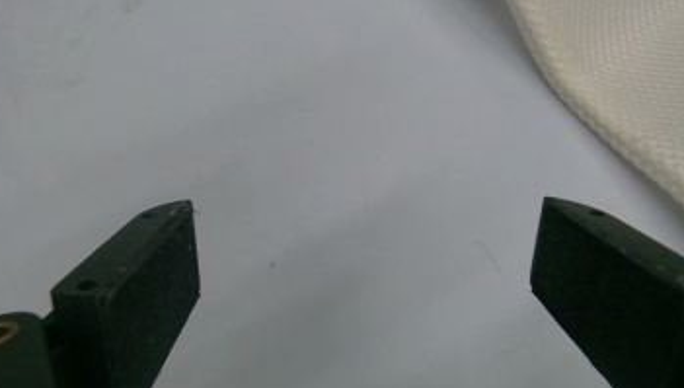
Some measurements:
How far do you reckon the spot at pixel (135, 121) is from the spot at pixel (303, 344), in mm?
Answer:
127 millimeters
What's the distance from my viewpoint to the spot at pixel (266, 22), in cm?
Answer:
22 centimeters
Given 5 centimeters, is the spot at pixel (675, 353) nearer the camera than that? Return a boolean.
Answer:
false
